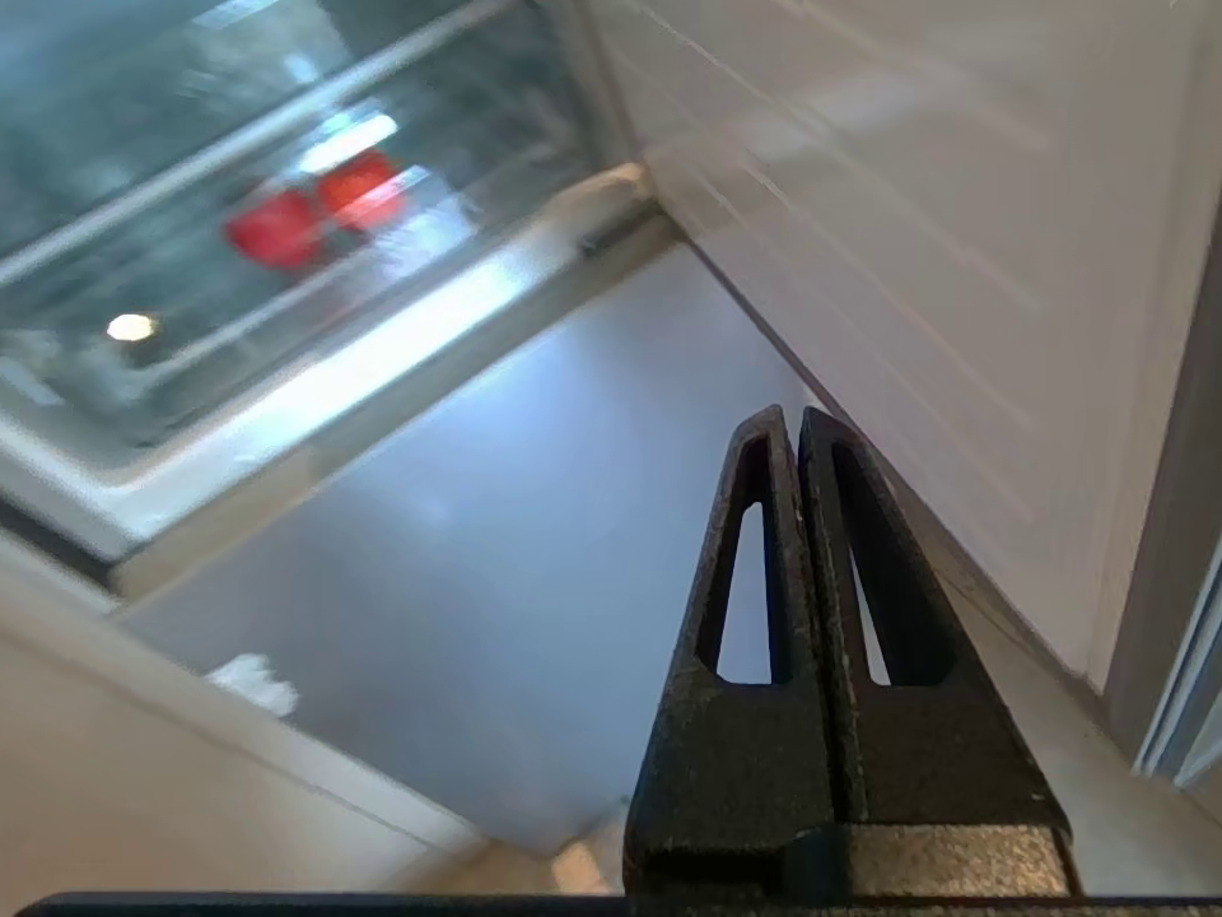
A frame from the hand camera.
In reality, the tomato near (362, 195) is 2.5 inches wide.
